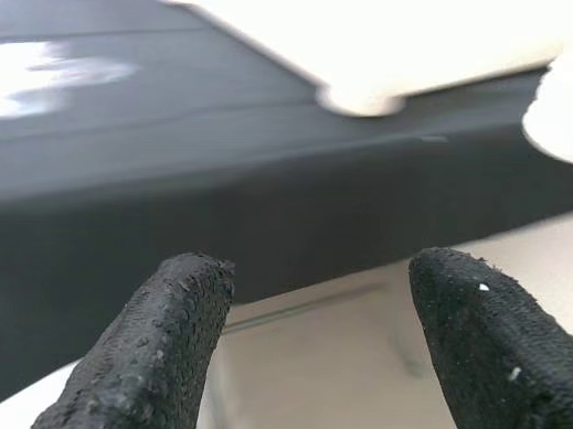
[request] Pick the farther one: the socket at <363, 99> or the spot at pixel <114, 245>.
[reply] socket at <363, 99>
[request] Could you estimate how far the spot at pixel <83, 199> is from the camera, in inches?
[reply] 10.1
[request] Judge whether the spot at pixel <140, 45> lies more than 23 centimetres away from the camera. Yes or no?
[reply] Yes.
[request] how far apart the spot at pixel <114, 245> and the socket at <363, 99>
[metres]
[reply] 0.199
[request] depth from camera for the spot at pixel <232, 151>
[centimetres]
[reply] 30.0
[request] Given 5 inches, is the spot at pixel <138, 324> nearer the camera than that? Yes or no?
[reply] Yes.
